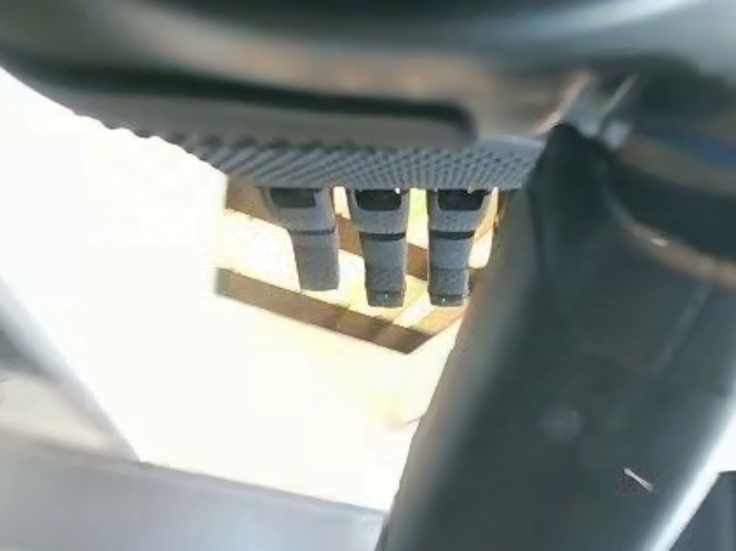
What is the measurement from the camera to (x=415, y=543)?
7.3 centimetres

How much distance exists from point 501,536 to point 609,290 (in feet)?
0.119

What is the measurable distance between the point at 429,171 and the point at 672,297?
3.9 cm

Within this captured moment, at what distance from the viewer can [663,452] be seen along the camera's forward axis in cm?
5.8

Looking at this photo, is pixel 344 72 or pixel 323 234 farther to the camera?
pixel 323 234

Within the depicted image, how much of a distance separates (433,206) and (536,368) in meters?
0.078

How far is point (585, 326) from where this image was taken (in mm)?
57

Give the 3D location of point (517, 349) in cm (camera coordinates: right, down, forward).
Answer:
(1.8, 0.9, 6.3)

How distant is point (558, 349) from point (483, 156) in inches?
1.03

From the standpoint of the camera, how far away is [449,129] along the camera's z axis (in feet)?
0.192

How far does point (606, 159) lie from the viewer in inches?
2.22

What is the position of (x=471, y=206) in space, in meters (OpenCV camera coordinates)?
(0.025, -0.016, 0.127)

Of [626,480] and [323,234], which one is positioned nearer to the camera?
[626,480]

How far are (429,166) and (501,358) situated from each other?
0.030 meters

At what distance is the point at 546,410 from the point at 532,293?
0.046ft

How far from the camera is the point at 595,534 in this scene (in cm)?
6.2

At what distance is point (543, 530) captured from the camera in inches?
2.51

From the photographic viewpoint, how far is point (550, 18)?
0.043 m

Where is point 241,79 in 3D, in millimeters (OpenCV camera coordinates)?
(-11, -18, 54)

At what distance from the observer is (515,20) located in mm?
44
